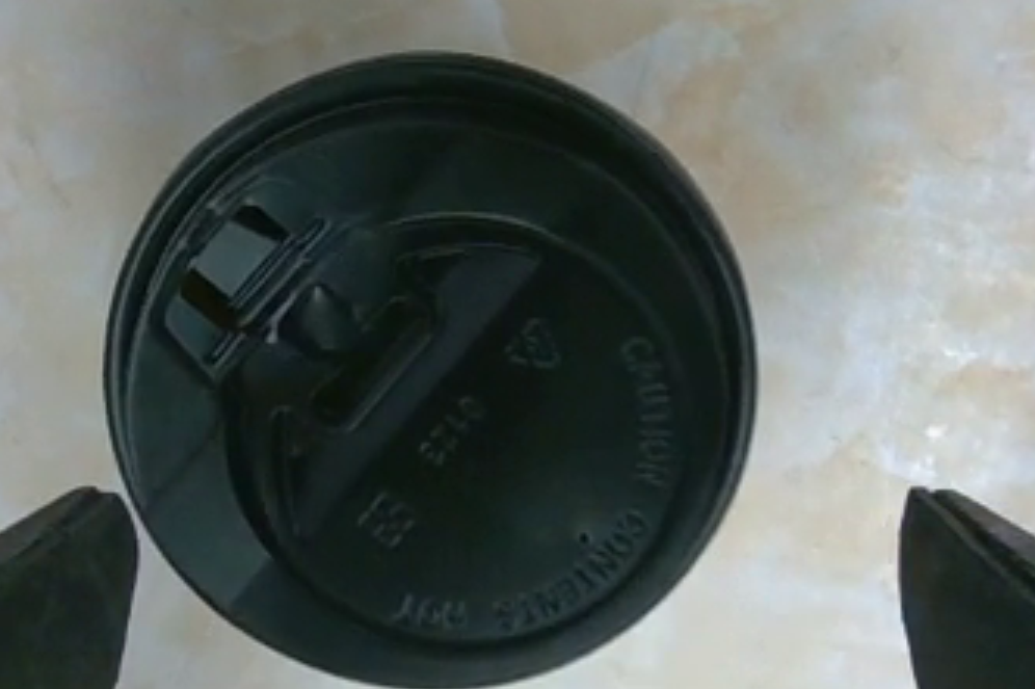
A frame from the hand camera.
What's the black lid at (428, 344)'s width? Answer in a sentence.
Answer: To fit around the black lid at (428, 344), the fingers should spread 8.6 cm.
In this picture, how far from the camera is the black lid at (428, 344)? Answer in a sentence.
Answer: From the viewpoint of this photo, the black lid at (428, 344) is 17.4 cm away.
